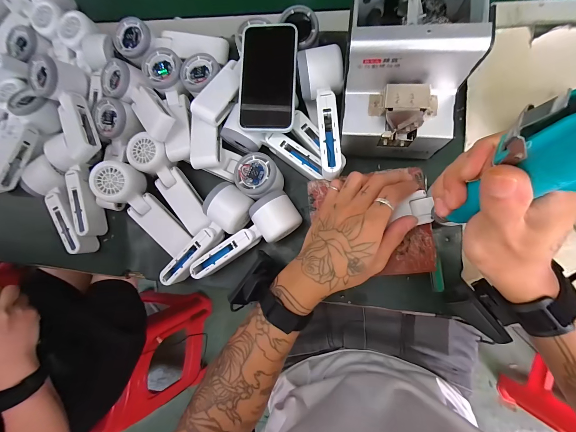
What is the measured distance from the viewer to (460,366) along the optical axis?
45.5cm

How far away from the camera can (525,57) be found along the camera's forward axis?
0.357m

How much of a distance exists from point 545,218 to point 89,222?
0.518m

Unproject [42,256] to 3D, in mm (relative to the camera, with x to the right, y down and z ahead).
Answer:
(-567, 94, 600)

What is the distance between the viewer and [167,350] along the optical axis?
3.528ft

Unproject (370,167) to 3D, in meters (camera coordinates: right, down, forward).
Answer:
(0.119, -0.069, 0.374)

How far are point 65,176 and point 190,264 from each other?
0.778ft

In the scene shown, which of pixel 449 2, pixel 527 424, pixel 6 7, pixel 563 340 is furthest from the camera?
pixel 527 424

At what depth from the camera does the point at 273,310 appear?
0.935 feet

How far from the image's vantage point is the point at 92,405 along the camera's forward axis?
531 millimetres

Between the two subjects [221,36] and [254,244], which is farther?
[221,36]

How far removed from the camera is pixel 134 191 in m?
0.362

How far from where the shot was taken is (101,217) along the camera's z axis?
16.23 inches

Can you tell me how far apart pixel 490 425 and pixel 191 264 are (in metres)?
1.220

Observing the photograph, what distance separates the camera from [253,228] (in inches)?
14.04

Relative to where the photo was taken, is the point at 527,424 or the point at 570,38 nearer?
the point at 570,38

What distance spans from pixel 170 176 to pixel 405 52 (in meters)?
0.328

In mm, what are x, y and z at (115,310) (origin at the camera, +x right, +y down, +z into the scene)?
(-364, 199, 547)

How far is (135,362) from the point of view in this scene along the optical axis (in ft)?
2.231

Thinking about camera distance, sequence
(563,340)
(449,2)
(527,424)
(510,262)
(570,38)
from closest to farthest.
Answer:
(510,262), (563,340), (449,2), (570,38), (527,424)

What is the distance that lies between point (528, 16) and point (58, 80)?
26.38 inches

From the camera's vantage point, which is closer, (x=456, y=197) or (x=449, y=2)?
(x=456, y=197)

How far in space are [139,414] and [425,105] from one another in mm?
1015
